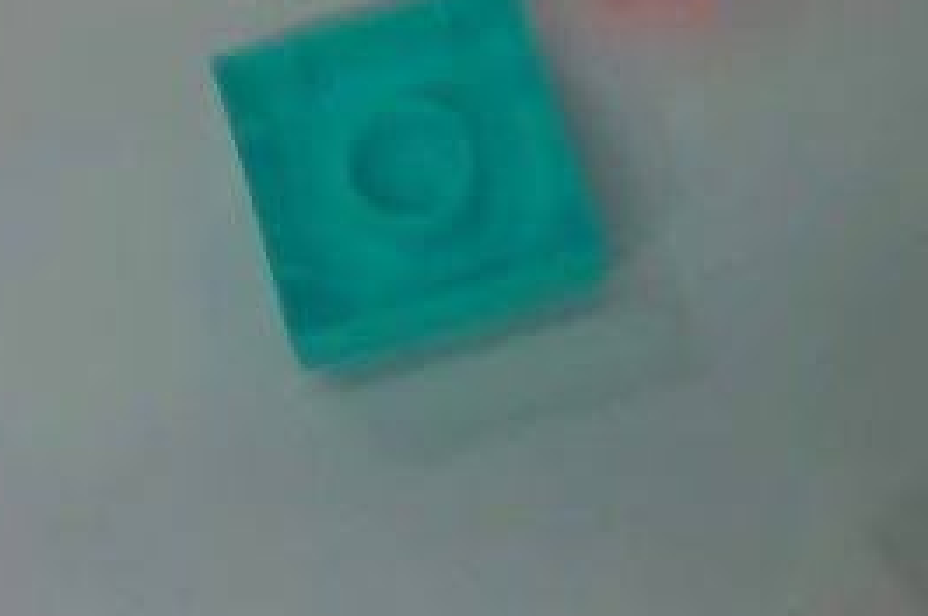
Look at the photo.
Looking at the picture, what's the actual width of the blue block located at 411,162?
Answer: 31 mm
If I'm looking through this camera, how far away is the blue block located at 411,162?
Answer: 212 mm
